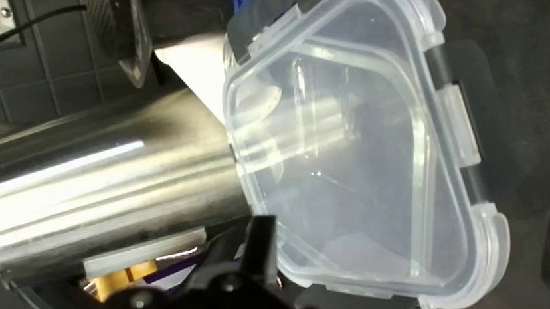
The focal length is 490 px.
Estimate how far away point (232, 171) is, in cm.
45.5
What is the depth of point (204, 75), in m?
0.390
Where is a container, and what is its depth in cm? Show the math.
Location: (351, 135)
Opposite edges: (314, 4), (402, 296)
Apparent size = √((402 − 314)² + (296 − 4)²) = 305 px
True size ≈ 14.5 cm
Distance = focal length × true size ÷ apparent size = 490 × 14.5 ÷ 305 = 23.3 cm
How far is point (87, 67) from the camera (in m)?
0.548
